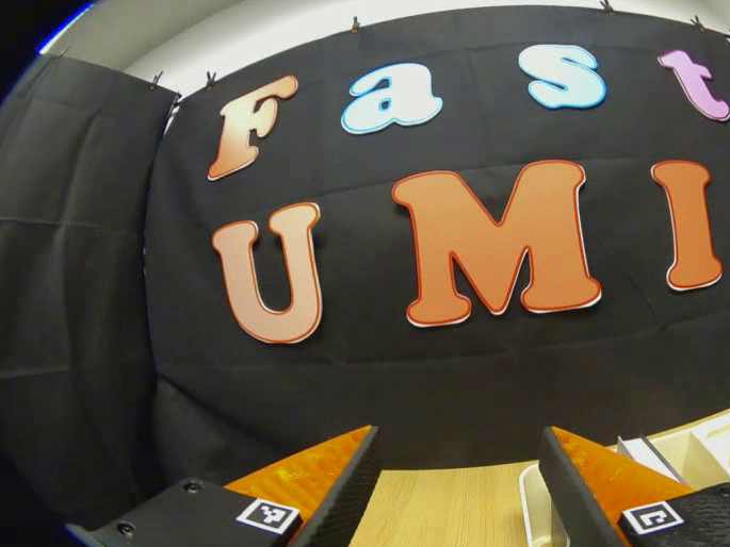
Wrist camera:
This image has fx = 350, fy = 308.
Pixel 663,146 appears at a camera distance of 469 millimetres.
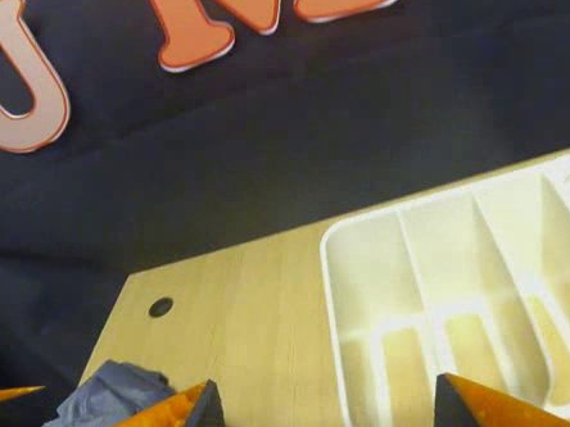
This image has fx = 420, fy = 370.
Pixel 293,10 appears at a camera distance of 504 millimetres.
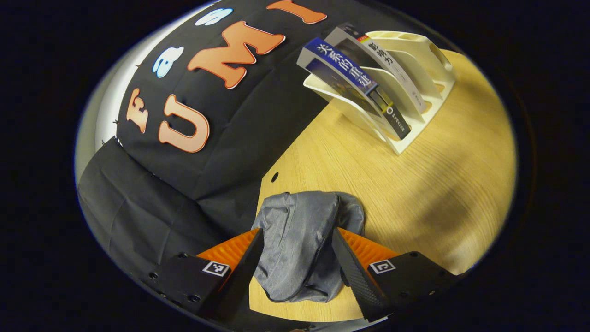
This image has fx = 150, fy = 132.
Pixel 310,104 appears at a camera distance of 643 millimetres.
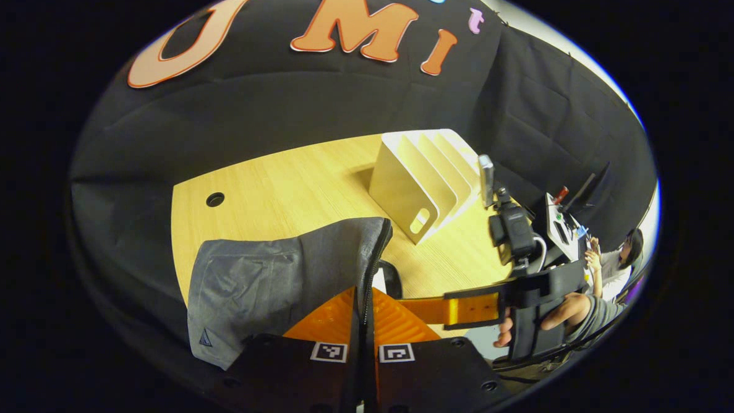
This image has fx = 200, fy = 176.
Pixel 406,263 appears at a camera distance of 442 millimetres.
